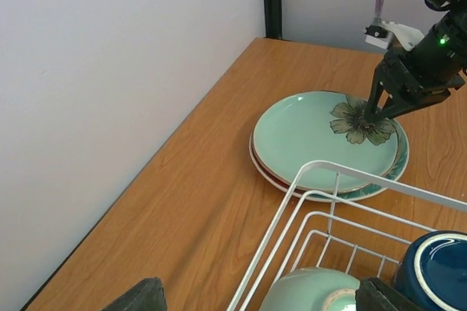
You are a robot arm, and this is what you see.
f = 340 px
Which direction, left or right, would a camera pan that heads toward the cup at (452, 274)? right
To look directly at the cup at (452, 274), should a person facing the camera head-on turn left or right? left
